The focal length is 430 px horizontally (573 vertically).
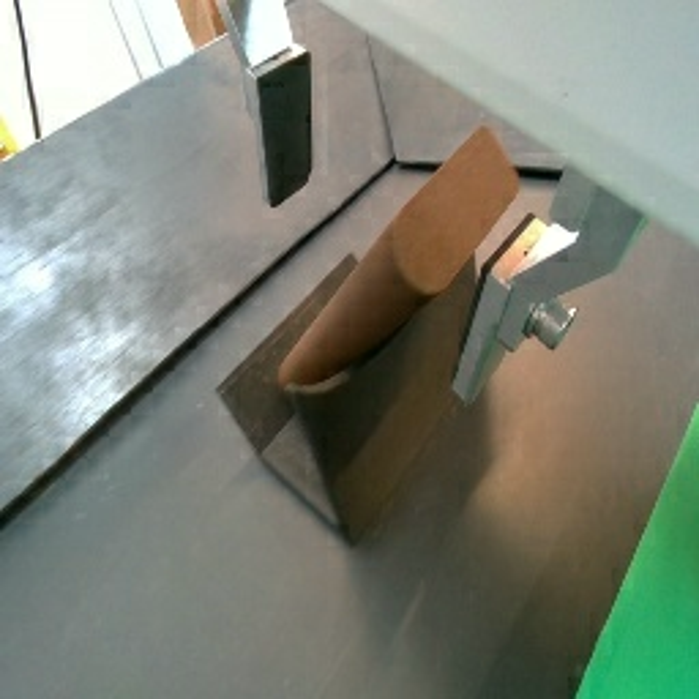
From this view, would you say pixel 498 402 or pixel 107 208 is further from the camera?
pixel 107 208

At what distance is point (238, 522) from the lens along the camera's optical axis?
23.5cm

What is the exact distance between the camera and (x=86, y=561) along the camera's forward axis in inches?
9.98

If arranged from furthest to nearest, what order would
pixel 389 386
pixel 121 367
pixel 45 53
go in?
pixel 45 53
pixel 121 367
pixel 389 386

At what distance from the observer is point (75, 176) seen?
1.240 ft

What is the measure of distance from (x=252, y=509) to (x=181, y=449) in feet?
0.269

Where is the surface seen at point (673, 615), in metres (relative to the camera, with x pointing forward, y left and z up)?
(0.104, -0.082, -0.049)

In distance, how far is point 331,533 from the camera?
0.211 m

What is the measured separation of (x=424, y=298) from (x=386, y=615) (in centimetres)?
10.5

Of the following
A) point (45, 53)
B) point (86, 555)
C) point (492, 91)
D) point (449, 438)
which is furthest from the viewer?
point (45, 53)

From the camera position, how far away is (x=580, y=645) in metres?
0.149

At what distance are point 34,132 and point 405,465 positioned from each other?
1.615ft

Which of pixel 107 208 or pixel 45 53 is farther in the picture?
pixel 45 53

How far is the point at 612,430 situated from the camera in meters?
0.196

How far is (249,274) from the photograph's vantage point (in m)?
0.397

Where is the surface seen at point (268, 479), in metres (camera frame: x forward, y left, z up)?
(0.247, 0.042, -0.055)

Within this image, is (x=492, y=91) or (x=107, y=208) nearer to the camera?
(x=492, y=91)

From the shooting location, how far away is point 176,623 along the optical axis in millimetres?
208

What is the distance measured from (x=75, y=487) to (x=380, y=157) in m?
0.380

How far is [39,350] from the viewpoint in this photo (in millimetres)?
331

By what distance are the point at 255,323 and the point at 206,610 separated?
0.194 m

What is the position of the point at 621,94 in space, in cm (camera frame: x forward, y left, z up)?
(5.8, -3.8, 2.6)

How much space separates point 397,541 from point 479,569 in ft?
0.123
